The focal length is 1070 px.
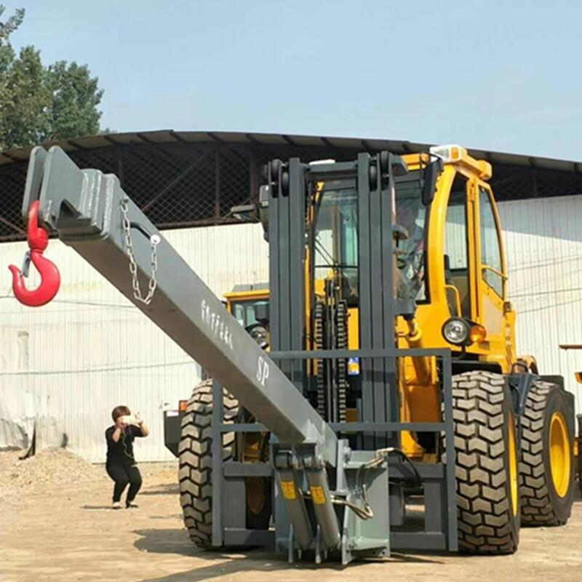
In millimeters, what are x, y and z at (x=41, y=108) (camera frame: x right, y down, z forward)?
(-10400, -7585, 44469)

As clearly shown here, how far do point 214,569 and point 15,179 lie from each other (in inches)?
720

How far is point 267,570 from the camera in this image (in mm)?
7148

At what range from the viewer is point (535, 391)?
9688 millimetres

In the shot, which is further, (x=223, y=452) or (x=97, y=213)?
(x=223, y=452)

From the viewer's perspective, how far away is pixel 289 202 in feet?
26.2

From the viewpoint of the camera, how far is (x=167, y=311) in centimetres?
532

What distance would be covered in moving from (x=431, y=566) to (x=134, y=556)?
7.83 feet

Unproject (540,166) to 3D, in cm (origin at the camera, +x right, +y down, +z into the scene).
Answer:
(476, -238, 2034)

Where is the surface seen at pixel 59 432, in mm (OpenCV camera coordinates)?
(-5083, 3104, 23438)

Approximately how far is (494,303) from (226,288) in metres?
13.5

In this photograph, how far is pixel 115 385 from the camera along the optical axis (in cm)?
2317

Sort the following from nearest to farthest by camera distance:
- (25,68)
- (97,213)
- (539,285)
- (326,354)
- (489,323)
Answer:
(97,213)
(326,354)
(489,323)
(539,285)
(25,68)

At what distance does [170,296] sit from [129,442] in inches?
364

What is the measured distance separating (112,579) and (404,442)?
7.46 ft

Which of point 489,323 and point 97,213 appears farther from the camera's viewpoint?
point 489,323

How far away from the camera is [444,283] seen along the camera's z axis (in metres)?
8.49

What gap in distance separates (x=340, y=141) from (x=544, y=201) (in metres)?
4.08

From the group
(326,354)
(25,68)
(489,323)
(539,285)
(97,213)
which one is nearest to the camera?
(97,213)

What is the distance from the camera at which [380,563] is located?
7359 mm

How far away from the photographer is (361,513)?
7109 mm

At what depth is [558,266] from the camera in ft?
66.4

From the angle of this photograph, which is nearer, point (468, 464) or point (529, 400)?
point (468, 464)
